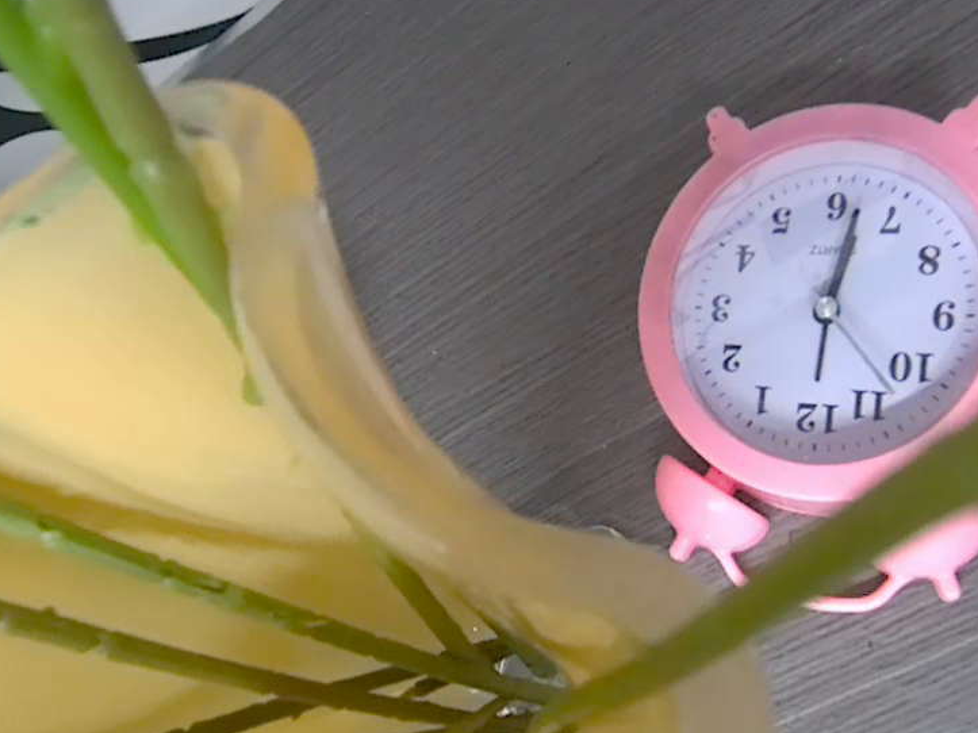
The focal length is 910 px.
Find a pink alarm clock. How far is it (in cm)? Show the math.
Pixel: (846, 261)
Opposite edges: (819, 107), (859, 493)
Size in pixels = √((859 − 819)² + (493 − 107)²) = 388 px
Real size ≈ 10.2 cm
Distance from the camera = focal length × real size / size in pixels = 910 × 10.2 / 388 = 23.9 cm
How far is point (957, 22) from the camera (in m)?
0.286
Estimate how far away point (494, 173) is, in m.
0.343
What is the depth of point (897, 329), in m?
0.254
